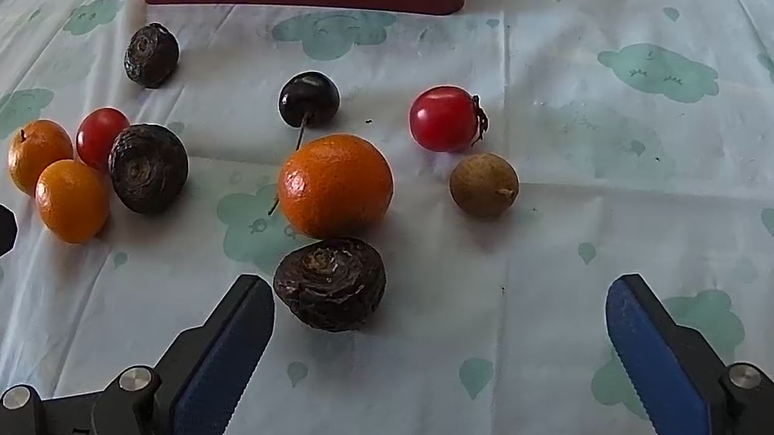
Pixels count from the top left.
What distance separates the tabletop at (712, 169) from the camera?
(1) 30.8 cm (2) 19.9 cm

2

Before the grasp: does the tomato fit within a 1 cm grip aperture?
(1) Yes (2) No

2

distance from camera to the cherry?
(1) 20.0 cm (2) 4.6 cm (3) 9.6 cm

1

What is the depth value of the tomato?
(1) 19.0 cm (2) 41.1 cm

1

